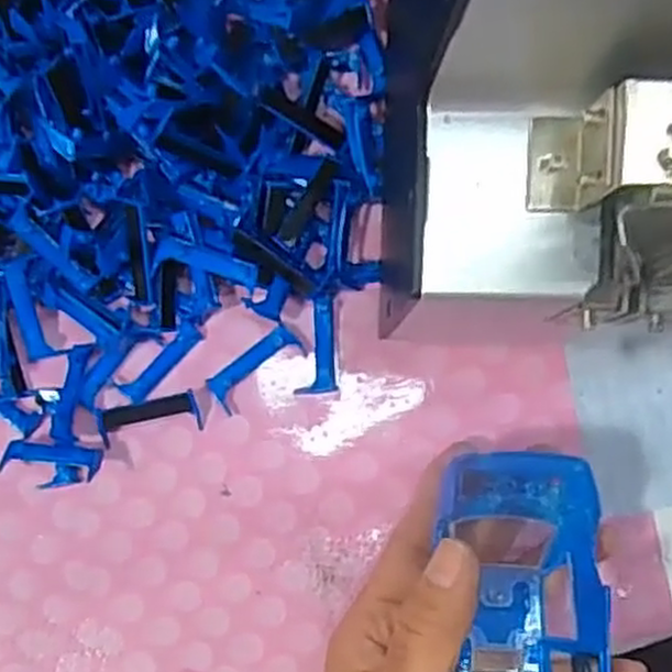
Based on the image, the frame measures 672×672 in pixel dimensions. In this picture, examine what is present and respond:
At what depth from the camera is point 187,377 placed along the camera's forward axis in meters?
0.304

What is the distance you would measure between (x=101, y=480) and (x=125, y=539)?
25mm

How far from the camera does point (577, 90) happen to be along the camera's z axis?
0.812 feet

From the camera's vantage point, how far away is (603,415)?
12.42 inches

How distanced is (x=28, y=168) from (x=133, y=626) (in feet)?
0.564

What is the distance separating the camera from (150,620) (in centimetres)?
29.0

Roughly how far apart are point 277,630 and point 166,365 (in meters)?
0.109

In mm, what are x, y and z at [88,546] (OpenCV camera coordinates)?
(-95, 81, 293)

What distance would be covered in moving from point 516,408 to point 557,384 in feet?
0.057

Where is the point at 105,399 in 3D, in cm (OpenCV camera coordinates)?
(-8.8, 2.6, 29.9)

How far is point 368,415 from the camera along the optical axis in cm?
30.9

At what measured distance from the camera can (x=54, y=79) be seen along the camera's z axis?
0.958ft

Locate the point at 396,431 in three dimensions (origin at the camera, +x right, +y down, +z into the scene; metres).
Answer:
(0.022, 0.039, 0.309)

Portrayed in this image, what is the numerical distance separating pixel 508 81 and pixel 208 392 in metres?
0.139

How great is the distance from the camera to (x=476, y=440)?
12.13 inches

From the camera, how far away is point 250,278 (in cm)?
29.5

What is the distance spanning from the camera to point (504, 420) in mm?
312
